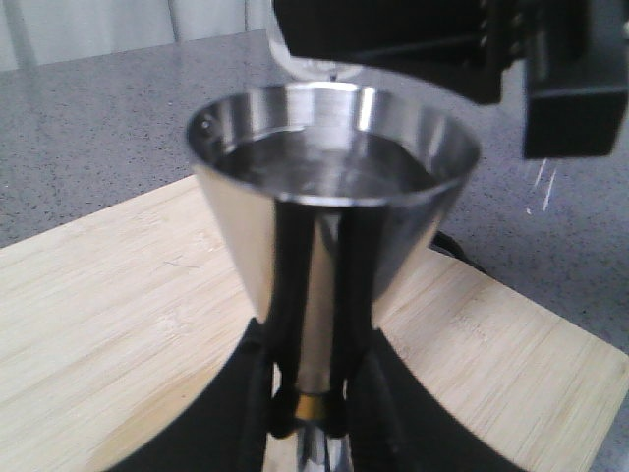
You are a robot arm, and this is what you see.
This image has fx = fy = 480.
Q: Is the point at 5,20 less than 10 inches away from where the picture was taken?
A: No.
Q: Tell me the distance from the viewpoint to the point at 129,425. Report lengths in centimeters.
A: 19.2 centimeters.
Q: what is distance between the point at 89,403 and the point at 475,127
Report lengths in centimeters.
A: 42.1 centimeters.
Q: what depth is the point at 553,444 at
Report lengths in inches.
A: 7.8 inches.
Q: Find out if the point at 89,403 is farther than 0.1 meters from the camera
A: Yes.
